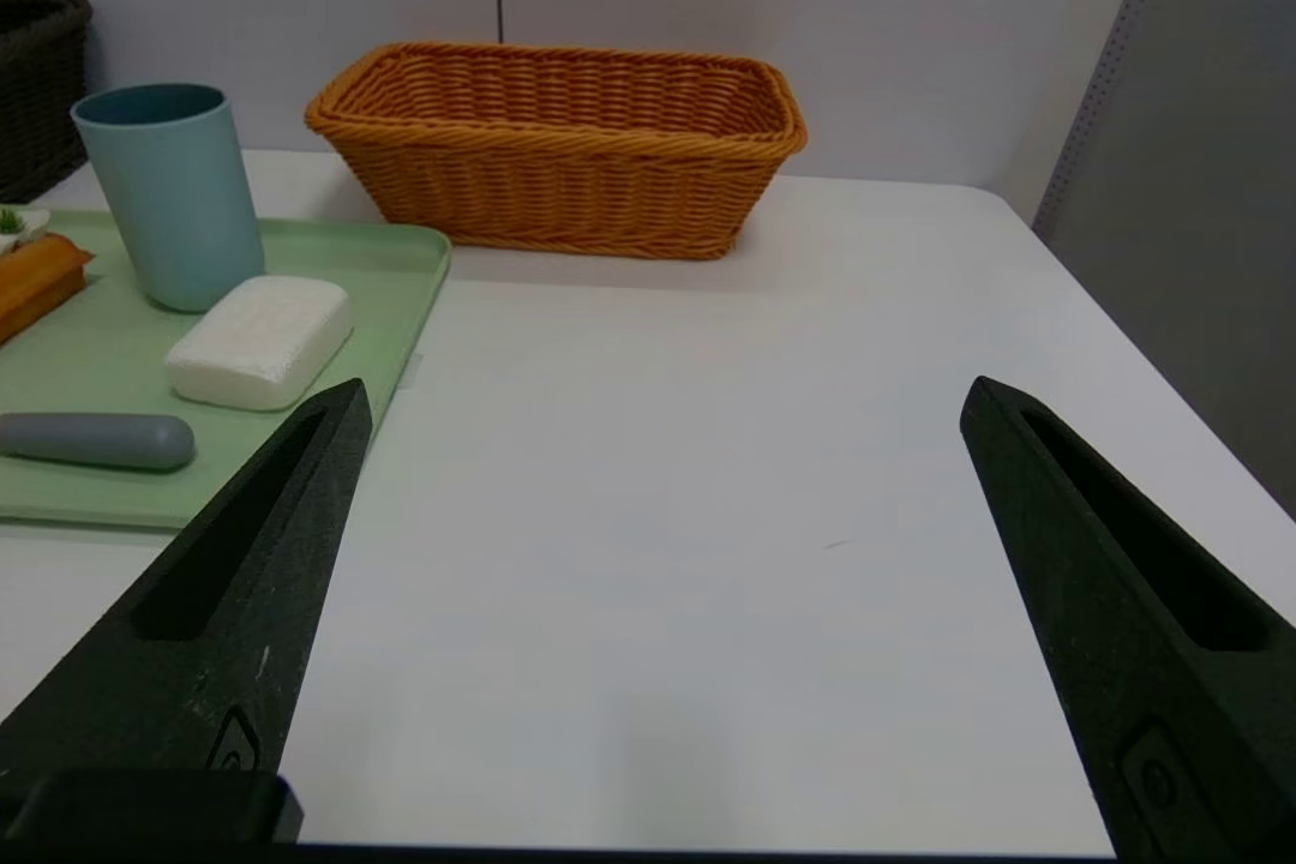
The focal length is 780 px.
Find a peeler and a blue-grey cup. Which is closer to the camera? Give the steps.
Peeler: at (144, 442), depth ≈ 31.5 cm
Blue-grey cup: at (155, 127), depth ≈ 35.9 cm
Compare the depths: 31.5 < 35.9
Closer: peeler
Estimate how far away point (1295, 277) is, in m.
0.692
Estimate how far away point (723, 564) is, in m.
0.302
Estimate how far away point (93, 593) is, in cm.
27.9
